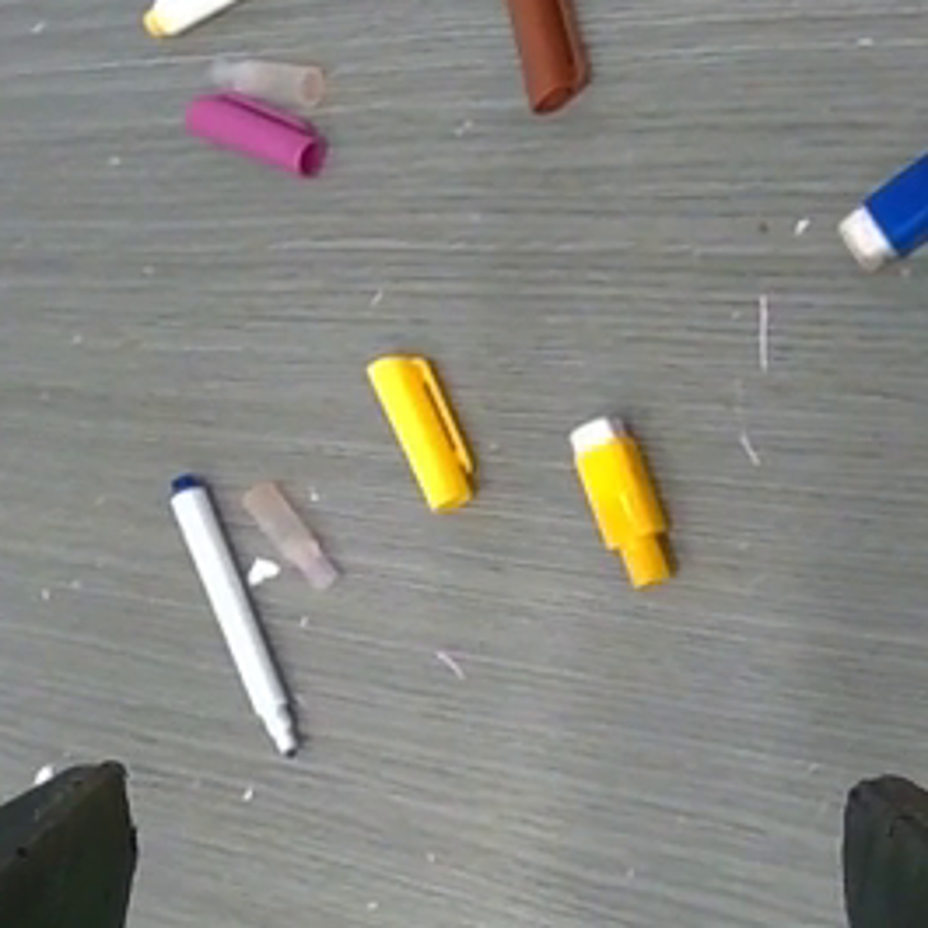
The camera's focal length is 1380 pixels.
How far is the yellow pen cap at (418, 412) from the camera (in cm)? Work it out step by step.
True size ~ 4.1 cm
Edge pixels: (392, 356), (461, 502)
Size in the image = sqrt((461 - 392)**2 + (502 - 356)**2) = 161 px
Distance from the camera = focal length * true size / size in the image = 1380 * 4.1 / 161 = 35.1 cm
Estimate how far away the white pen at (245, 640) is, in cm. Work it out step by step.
True size ~ 8.4 cm
Edge pixels: (180, 477), (291, 754)
Size in the image = sqrt((291 - 180)**2 + (754 - 477)**2) = 298 px
Distance from the camera = focal length * true size / size in the image = 1380 * 8.4 / 298 = 38.9 cm
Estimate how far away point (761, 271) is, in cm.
31.5
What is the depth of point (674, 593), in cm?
32.9
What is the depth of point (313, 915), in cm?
38.2
